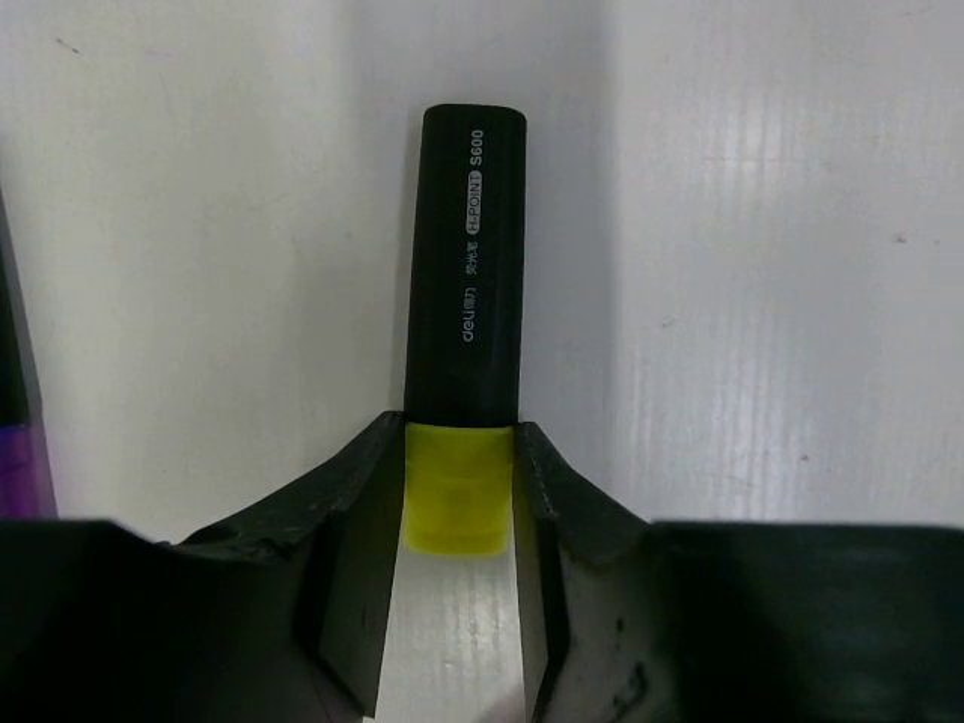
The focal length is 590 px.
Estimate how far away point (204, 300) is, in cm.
14.8
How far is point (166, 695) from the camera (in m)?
0.039
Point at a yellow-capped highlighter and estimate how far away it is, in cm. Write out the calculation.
Location: (470, 210)
Endpoints: (454, 552), (474, 105)
Size in pixels = √((474 - 454)² + (552 - 105)²) = 447 px
Physical size ≈ 10.2 cm
Distance from the camera = focal length · physical size / size in pixels = 590 · 10.2 / 447 = 13.5 cm
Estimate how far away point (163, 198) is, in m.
0.145
